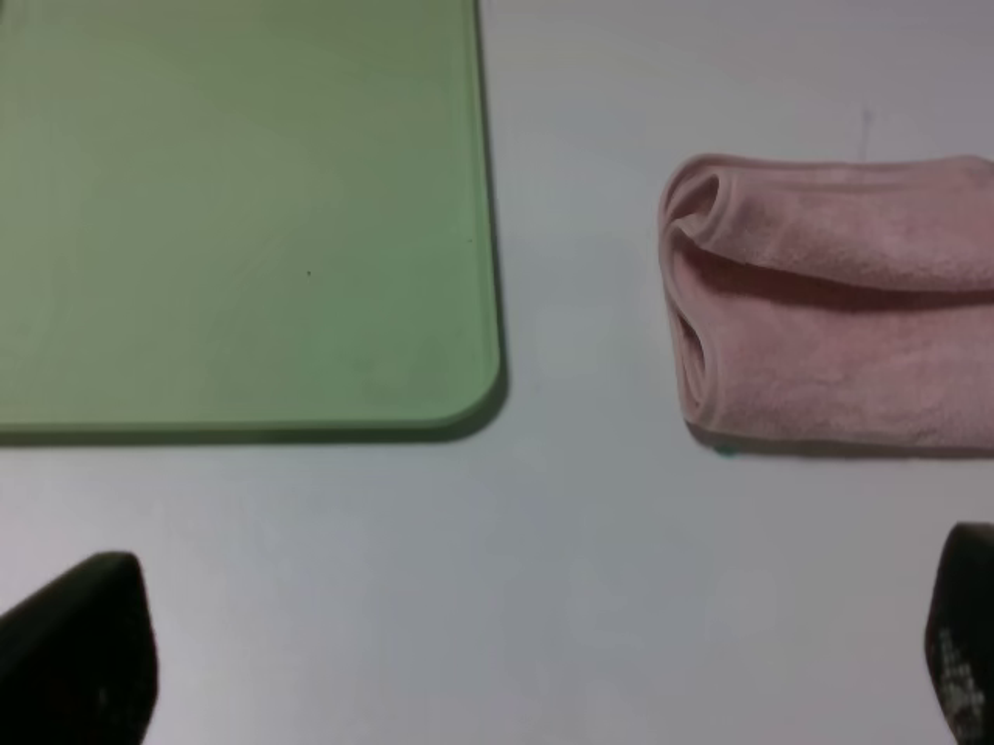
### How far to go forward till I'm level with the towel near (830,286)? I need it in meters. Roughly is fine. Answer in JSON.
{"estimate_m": 0.33}

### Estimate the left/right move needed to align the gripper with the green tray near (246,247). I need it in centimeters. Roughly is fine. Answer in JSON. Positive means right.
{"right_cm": -13}

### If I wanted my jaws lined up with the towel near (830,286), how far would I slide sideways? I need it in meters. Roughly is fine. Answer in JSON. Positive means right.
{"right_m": 0.15}

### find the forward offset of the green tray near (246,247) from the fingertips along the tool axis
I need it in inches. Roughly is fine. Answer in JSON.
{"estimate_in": 14}

